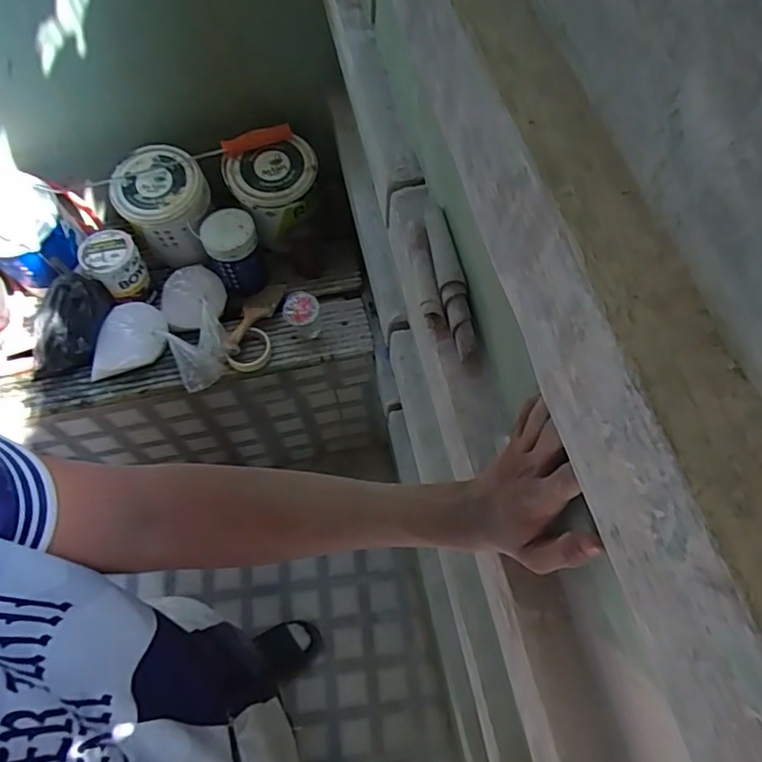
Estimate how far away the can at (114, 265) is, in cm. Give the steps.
Edges: (79, 266), (146, 266)
True size: about 13.6 cm
Apparent size = 146 - 79 = 67 px
Focal length: about 560 px
Distance from the camera = focal length * true size / apparent size = 560 * 13.6 / 67 = 113.7 cm
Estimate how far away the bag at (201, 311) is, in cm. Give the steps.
Edges: (193, 265), (199, 391)
True size: about 25.4 cm
Apparent size = sqrt((199 - 193)^2 + (391 - 265)^2) = 126 px
Distance from the camera = focal length * true size / apparent size = 560 * 25.4 / 126 = 112.9 cm
